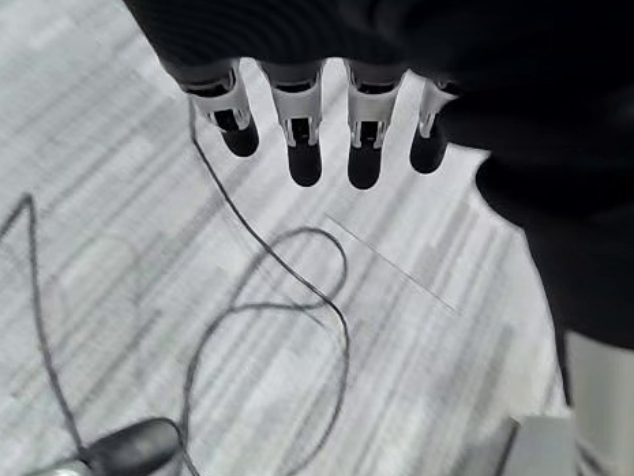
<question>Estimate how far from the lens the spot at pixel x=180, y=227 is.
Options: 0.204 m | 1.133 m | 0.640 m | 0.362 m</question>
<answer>0.640 m</answer>
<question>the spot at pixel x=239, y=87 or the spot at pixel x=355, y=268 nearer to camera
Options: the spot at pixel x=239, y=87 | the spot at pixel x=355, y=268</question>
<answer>the spot at pixel x=239, y=87</answer>
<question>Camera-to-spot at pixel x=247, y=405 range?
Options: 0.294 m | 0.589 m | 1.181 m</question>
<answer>0.589 m</answer>
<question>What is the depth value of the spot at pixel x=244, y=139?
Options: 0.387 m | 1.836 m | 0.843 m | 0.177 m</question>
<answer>0.177 m</answer>
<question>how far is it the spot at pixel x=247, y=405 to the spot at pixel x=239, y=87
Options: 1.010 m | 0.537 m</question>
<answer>0.537 m</answer>
